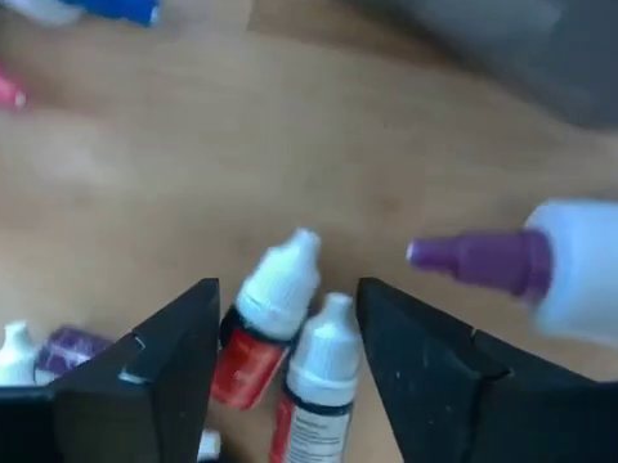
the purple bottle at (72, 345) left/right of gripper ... left
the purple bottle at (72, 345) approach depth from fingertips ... 0.5cm
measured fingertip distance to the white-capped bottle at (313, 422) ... 3.0cm
